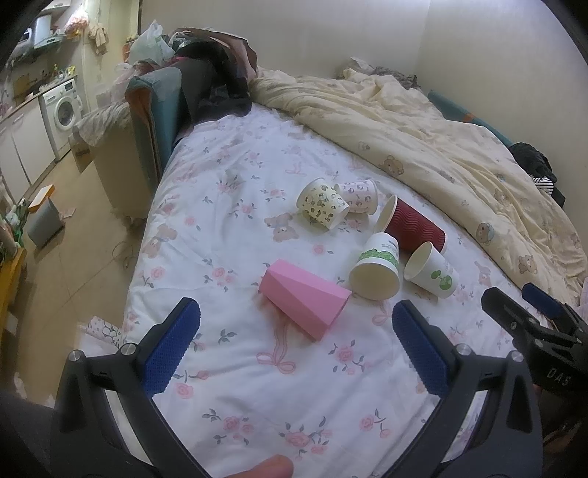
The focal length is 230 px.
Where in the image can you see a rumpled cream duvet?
[441,147]

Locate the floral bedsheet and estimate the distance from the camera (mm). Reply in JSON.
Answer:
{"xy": [228, 368], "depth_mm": 210}

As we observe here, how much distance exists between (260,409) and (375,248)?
0.25 metres

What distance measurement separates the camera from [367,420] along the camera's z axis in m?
0.18

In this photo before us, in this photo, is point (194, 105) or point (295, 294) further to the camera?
point (194, 105)

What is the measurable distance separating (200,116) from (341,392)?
0.79 meters

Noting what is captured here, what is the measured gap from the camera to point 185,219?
32.7 cm

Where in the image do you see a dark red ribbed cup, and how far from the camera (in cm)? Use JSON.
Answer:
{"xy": [412, 224], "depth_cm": 34.0}

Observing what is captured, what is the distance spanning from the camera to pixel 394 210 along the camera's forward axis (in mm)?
336

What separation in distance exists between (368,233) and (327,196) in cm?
10.9

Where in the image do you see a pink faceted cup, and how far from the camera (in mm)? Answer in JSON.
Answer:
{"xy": [305, 303], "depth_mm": 231}

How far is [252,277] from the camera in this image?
0.976ft

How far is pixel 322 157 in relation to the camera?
554mm

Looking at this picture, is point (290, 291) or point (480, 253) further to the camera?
point (480, 253)

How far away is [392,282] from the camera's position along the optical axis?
10.63 inches

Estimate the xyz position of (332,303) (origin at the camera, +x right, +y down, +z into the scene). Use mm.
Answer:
(39, 70, 226)

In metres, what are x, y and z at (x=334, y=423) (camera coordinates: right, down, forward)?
(0.042, 0.202, 0.179)

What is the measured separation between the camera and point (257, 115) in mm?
705

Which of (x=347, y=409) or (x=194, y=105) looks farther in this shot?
(x=194, y=105)

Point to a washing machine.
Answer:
[64, 107]

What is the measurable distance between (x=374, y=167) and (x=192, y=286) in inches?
20.19

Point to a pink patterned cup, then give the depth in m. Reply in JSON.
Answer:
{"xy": [358, 197], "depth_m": 0.393}

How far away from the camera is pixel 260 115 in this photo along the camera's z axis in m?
0.71
